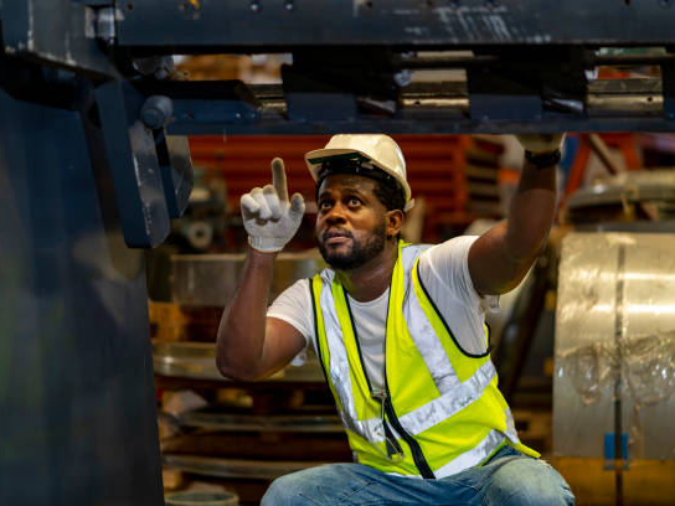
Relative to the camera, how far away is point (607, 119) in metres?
1.68

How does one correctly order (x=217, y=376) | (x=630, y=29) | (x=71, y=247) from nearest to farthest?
(x=630, y=29), (x=71, y=247), (x=217, y=376)

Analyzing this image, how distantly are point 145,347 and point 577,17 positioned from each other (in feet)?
3.77

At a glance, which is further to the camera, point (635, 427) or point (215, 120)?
point (635, 427)

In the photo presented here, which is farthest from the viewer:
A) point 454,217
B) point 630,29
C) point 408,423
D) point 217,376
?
point 454,217

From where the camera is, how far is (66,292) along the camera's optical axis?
1.77 metres

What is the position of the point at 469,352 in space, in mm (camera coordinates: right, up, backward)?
(331, -250, -2296)

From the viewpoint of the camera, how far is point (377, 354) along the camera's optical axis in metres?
2.36

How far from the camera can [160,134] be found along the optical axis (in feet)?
5.95

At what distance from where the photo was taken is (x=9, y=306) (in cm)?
161

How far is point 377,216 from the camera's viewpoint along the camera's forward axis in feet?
7.98

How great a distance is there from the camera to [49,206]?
1.72 meters

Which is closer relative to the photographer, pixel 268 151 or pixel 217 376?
pixel 217 376

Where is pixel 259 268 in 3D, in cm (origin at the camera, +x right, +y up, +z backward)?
(-19, -4, -224)

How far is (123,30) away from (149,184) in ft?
0.99

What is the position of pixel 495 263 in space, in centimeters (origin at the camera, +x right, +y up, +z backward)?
(37, -2, -216)

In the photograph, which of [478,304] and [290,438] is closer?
[478,304]

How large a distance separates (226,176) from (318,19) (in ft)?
23.9

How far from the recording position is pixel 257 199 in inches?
85.4

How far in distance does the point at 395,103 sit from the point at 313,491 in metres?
1.03

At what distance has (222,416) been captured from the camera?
3940 mm

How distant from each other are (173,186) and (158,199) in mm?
102

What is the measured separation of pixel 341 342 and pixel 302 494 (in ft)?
1.31
